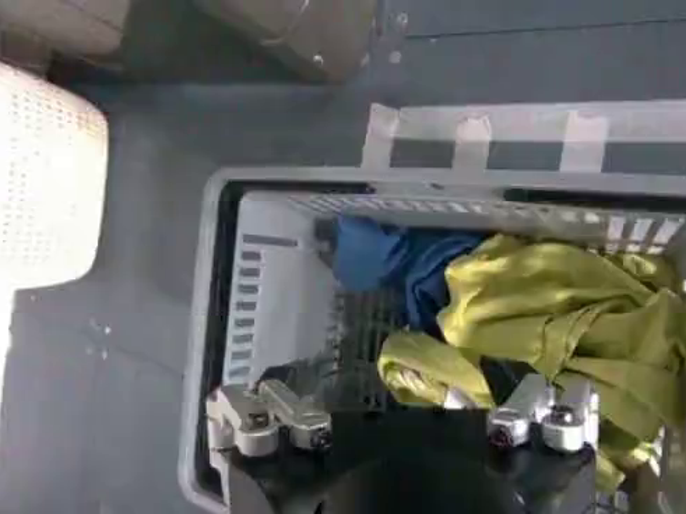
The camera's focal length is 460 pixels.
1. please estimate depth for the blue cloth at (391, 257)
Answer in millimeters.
That's 517 millimeters.
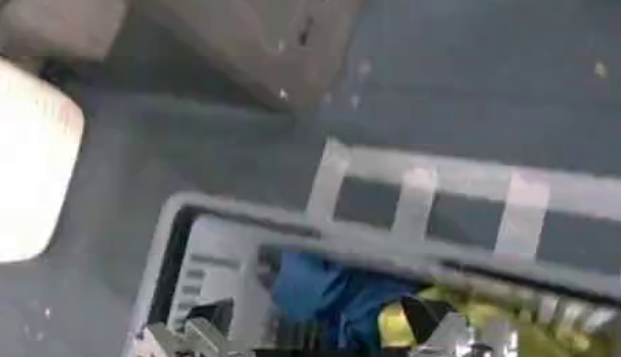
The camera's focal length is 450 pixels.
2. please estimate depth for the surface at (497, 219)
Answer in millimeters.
That's 549 millimeters.
